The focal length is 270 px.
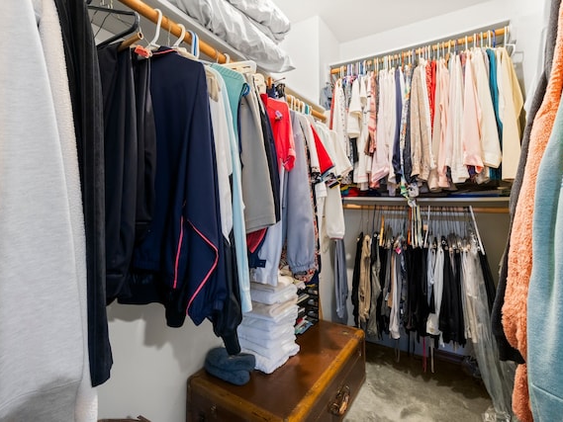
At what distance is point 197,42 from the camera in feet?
2.76

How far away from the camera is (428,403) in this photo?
1491 millimetres

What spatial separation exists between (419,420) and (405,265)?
0.83 m

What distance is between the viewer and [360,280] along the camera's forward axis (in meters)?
1.90

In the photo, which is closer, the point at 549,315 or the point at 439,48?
the point at 549,315

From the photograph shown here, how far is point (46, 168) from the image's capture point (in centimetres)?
34

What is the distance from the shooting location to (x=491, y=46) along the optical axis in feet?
5.09

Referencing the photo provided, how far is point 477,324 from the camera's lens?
149 centimetres

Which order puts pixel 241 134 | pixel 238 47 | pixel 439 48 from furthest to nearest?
1. pixel 439 48
2. pixel 238 47
3. pixel 241 134

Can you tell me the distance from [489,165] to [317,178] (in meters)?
0.96

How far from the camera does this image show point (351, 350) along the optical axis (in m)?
1.39

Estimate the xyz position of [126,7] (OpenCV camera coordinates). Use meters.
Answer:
(-0.46, -0.61, 0.81)

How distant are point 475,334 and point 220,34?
6.39 ft

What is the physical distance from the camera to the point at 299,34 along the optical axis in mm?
2048

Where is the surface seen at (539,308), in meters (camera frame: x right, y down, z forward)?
(0.37, 0.14, 0.37)

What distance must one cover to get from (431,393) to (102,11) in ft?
7.57

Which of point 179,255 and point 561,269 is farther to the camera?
point 179,255

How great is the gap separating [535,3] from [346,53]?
1.29 meters

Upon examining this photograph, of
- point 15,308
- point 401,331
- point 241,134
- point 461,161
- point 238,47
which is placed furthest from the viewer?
point 401,331

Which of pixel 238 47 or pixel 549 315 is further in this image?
pixel 238 47

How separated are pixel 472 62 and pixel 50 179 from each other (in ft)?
6.43

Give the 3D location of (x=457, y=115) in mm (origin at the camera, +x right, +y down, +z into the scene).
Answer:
(1000, -543, 1481)

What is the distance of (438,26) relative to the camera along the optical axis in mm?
1967
